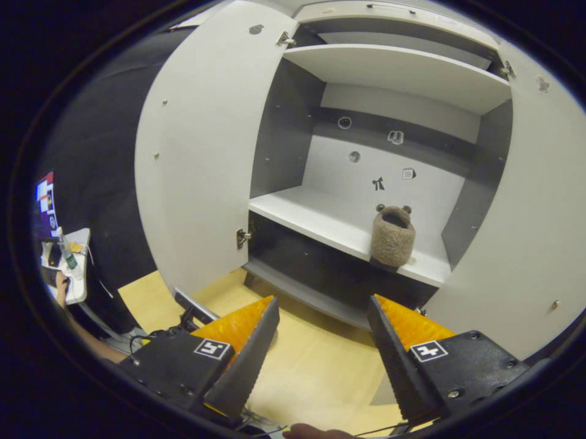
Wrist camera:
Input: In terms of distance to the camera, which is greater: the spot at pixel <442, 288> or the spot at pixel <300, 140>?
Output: spot at pixel <300, 140>
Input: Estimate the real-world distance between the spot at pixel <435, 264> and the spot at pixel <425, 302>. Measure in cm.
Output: 9.2
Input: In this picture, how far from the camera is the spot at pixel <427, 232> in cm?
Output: 47.7
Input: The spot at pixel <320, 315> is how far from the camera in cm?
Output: 51.5
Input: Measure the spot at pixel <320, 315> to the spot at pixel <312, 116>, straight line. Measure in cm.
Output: 70.6
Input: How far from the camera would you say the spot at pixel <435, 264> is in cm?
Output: 30.8
